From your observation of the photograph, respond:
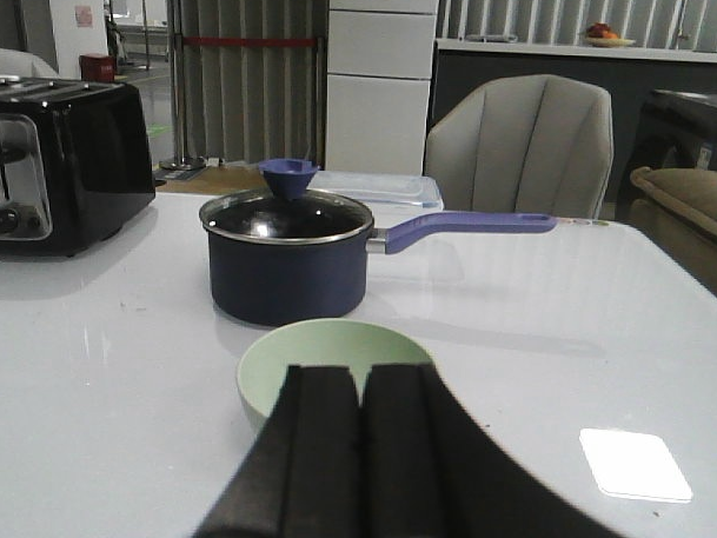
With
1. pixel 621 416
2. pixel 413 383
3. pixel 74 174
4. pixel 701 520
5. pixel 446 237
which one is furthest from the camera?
pixel 446 237

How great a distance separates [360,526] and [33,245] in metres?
0.684

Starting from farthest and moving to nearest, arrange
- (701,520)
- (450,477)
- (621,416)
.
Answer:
(621,416), (701,520), (450,477)

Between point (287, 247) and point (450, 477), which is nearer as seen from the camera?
point (450, 477)

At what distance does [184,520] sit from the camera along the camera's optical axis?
344 millimetres

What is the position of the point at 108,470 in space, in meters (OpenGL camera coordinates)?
(-0.160, -0.129, -0.376)

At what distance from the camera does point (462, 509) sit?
0.074 meters

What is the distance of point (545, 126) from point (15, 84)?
1.269 m

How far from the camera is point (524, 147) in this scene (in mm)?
1619

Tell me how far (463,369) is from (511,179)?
124.1cm

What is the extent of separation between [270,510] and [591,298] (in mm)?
643

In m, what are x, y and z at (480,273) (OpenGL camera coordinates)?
(0.148, -0.006, -0.705)

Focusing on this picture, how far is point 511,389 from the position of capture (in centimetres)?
48.4

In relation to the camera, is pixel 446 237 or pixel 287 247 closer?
pixel 287 247

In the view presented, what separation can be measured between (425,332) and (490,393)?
0.103 metres

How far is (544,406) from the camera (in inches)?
18.37

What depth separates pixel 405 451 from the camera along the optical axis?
0.089 m

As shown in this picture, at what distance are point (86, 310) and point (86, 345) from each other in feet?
0.227

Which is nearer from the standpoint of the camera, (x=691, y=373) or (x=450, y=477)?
(x=450, y=477)

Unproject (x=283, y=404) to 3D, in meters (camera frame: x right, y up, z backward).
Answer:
(-0.013, -0.023, -0.100)

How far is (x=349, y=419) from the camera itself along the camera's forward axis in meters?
0.095

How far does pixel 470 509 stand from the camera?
0.074m

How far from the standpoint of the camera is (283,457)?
0.086 m
